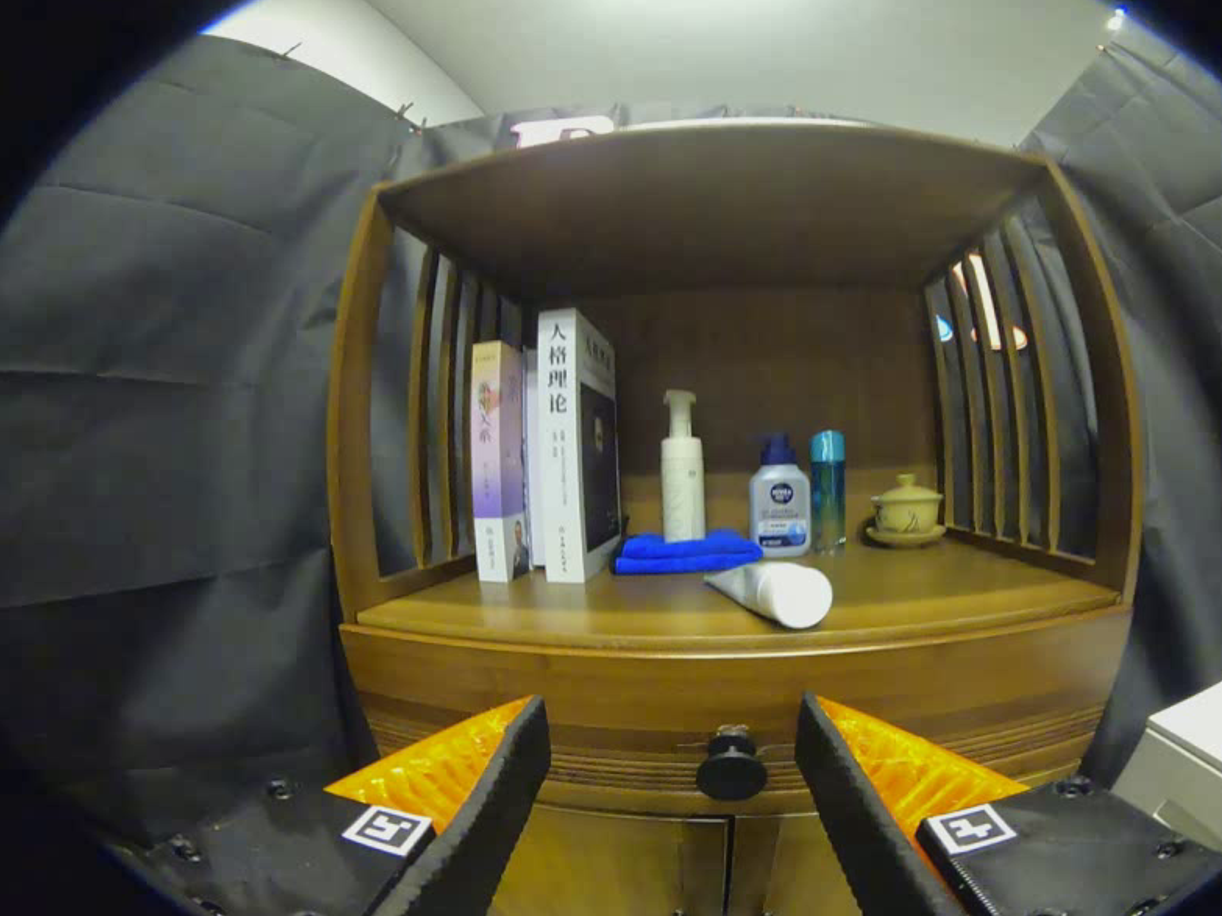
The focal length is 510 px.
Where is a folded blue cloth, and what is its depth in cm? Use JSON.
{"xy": [682, 551], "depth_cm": 45.8}
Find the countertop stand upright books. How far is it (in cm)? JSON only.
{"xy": [548, 451], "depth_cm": 42.2}
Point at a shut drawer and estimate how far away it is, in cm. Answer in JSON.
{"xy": [609, 723], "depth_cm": 26.1}
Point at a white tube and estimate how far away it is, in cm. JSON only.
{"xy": [774, 593], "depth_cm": 27.8}
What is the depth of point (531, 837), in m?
0.268
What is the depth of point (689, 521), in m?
0.514
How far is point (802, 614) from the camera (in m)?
0.270
